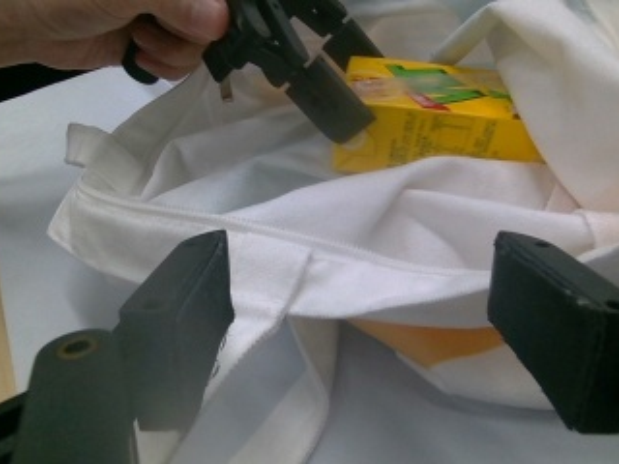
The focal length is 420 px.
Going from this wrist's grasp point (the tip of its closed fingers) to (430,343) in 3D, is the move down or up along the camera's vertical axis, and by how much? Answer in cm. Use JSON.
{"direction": "down", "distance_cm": 3.5}

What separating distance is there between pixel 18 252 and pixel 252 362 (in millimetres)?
197

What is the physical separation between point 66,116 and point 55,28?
0.810 ft

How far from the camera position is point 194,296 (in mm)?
80

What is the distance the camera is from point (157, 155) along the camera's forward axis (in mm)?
254

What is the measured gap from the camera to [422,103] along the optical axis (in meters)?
0.203

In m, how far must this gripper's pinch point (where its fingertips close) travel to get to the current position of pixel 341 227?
0.045

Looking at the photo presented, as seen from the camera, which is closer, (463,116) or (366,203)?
(366,203)

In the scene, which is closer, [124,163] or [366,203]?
[366,203]

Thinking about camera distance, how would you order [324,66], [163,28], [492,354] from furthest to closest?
[163,28]
[324,66]
[492,354]

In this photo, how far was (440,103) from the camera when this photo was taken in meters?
0.204

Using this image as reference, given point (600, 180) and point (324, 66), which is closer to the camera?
point (600, 180)

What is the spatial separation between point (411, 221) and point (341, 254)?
0.037m

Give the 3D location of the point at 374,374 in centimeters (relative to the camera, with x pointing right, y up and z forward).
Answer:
(2.7, -5.9, 17.2)

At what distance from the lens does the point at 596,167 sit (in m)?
0.157

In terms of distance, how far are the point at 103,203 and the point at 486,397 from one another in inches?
6.31

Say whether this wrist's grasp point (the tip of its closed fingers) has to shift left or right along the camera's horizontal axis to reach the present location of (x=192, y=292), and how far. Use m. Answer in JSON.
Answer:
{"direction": "left", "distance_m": 0.034}

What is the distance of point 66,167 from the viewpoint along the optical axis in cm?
35.6

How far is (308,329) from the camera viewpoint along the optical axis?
178 mm

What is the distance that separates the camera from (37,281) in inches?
10.11

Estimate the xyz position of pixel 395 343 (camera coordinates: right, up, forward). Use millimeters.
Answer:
(33, -43, 160)

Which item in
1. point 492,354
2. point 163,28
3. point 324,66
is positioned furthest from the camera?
point 163,28

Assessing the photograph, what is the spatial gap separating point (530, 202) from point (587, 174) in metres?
0.027

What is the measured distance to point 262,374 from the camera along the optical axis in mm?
182

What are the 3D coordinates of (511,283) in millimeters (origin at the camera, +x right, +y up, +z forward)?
(43, -11, 89)

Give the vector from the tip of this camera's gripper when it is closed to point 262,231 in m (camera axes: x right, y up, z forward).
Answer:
(-0.029, 0.007, 0.036)

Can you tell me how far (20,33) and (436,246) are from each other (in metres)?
0.236
